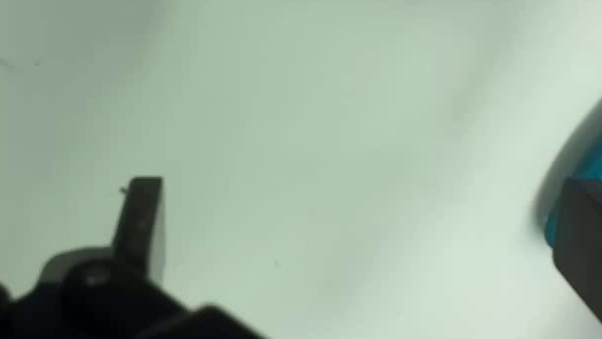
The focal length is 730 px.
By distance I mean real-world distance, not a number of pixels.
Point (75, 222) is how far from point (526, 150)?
Estimated: 13.7 cm.
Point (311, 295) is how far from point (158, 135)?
Estimated: 6.9 cm.
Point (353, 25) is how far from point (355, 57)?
Estimated: 0.9 cm.
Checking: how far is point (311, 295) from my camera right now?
Close to 23.3 cm.
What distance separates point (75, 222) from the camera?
Roughly 22.6 cm.
